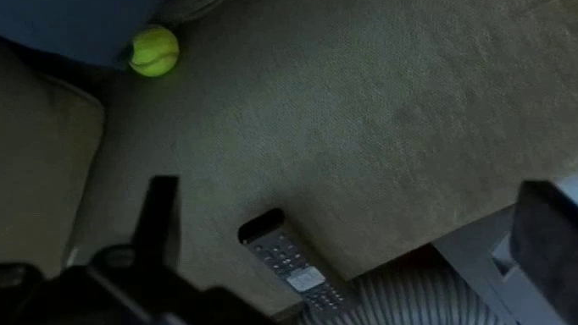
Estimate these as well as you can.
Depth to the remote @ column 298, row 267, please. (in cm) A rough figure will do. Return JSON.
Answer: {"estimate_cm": 63}
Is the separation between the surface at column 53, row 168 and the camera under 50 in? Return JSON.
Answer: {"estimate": true}
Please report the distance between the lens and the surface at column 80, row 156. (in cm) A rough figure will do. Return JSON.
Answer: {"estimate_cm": 68}
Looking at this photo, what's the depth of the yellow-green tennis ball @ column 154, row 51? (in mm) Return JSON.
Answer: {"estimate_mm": 692}
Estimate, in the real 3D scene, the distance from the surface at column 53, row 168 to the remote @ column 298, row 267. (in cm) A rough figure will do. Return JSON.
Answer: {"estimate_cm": 28}
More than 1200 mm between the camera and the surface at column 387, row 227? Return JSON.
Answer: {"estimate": false}
